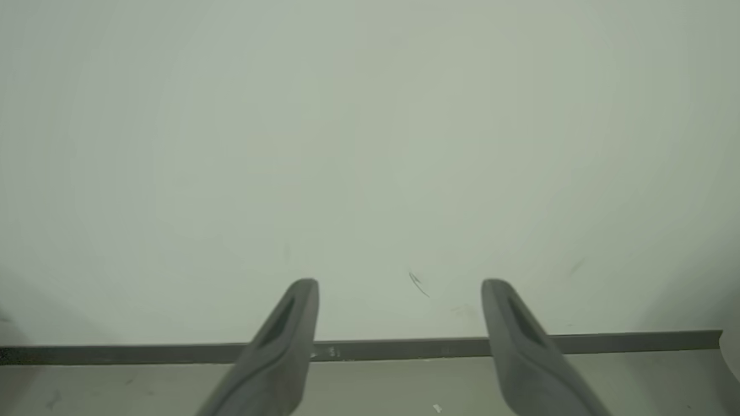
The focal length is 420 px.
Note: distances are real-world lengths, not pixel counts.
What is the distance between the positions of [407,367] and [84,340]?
574mm

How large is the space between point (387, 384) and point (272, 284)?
0.813 ft

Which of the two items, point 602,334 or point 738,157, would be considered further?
point 602,334

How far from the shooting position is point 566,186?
1.798 feet

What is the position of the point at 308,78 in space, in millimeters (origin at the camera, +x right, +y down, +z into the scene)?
(-73, -154, 510)

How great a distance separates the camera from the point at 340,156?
552mm

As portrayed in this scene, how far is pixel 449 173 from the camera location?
0.553 meters

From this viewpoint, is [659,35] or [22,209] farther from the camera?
[22,209]

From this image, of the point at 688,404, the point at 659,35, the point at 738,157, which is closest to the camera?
the point at 659,35

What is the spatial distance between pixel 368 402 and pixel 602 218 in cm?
45.5

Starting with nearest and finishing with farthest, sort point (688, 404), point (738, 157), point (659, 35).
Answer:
point (659, 35) → point (738, 157) → point (688, 404)

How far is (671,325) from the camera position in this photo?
2.148 feet

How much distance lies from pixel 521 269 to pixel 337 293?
0.294 m

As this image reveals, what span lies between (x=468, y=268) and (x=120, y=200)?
515 mm

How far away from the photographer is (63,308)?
2.324ft

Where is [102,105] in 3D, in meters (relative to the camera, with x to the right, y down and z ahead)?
(-0.334, -0.128, 0.542)

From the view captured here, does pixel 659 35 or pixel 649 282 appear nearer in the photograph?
pixel 659 35

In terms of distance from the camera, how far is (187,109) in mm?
538

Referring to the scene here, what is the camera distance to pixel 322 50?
0.493 meters

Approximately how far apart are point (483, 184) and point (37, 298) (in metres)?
0.747

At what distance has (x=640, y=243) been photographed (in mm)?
581

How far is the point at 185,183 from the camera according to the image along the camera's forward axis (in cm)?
58.6

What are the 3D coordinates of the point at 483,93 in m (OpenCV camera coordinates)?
(0.139, -0.140, 0.501)
